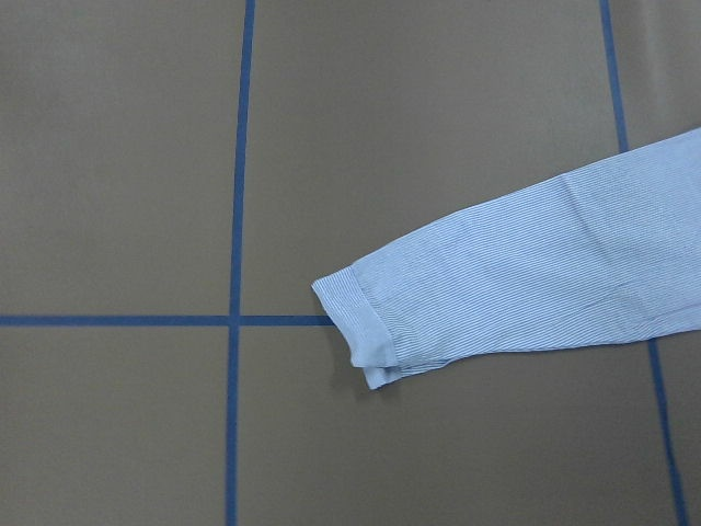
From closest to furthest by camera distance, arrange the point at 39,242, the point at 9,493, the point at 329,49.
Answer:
the point at 9,493
the point at 39,242
the point at 329,49

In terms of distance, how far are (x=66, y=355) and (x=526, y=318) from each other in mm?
431

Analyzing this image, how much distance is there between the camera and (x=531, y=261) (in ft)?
1.65

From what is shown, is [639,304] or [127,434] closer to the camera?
[127,434]

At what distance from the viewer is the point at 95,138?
0.51 metres

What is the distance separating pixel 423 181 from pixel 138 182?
0.28 meters

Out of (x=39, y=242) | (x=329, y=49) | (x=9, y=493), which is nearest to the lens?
(x=9, y=493)

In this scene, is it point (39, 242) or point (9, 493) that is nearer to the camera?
point (9, 493)

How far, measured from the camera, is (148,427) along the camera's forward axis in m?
0.46

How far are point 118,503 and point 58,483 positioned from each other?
0.184 ft

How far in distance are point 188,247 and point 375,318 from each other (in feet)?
0.63

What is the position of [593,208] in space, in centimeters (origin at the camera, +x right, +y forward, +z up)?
(24.7, 51.9, 5.8)

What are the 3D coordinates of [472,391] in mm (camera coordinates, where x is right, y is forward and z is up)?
(113, 474, -117)

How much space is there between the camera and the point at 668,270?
1.660 feet

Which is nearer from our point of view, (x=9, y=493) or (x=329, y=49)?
(x=9, y=493)

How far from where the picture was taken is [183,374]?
46.7 centimetres

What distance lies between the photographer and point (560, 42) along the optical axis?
561 mm

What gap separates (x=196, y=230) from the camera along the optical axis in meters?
0.50

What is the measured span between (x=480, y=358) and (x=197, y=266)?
28.3 cm

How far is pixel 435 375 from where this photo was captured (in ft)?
1.56

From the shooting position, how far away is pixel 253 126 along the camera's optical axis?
1.722 ft

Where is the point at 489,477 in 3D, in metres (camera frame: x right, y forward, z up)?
(0.124, 0.458, -0.190)

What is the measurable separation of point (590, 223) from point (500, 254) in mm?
101
